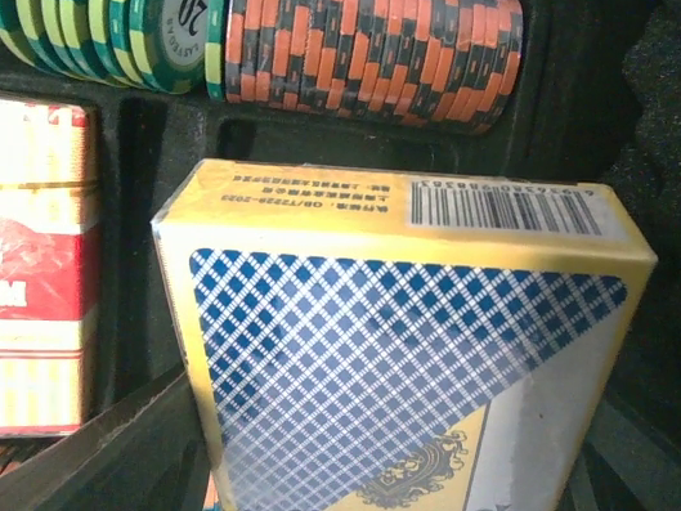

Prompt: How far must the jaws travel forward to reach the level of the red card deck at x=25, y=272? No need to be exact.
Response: 3 cm

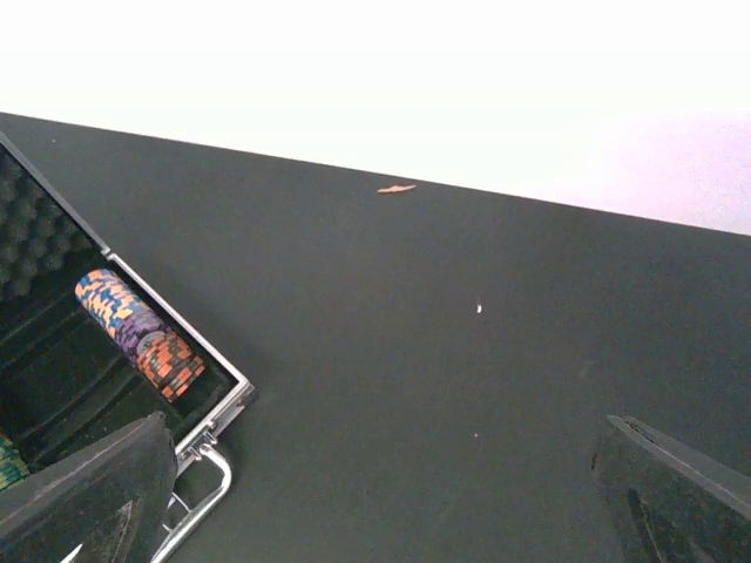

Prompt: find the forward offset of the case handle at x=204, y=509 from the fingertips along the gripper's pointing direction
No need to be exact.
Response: 15 cm

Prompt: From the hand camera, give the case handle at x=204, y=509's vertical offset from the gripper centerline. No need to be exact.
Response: 22 cm down

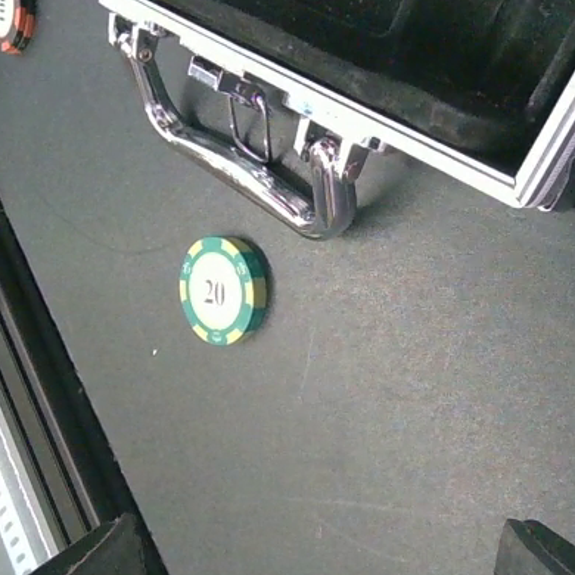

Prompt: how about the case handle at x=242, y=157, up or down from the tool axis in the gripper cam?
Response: Up

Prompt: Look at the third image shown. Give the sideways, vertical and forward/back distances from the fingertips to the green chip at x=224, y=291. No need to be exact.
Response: 3 cm left / 0 cm up / 12 cm forward

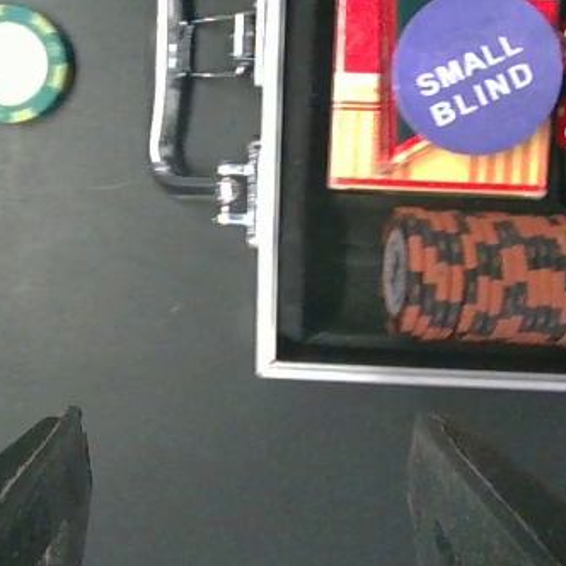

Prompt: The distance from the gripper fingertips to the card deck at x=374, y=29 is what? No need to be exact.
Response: 14 cm

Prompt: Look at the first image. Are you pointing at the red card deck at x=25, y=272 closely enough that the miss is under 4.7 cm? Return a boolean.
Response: False

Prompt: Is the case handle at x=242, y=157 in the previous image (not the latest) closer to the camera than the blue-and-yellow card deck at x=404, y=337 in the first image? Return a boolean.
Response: False

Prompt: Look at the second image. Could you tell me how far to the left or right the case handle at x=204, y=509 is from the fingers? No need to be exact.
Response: 13 cm left

